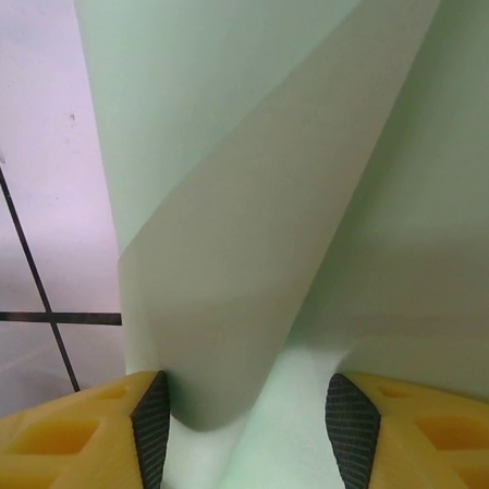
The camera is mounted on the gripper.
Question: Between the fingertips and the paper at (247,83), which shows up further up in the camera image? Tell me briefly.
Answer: The paper at (247,83) is further up in the camera image.

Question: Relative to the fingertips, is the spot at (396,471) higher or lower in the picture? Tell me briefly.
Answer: In the picture, the spot at (396,471) appears lower than the fingertips.

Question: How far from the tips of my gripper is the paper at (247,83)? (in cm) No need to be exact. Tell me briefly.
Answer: My estimate: 6cm.

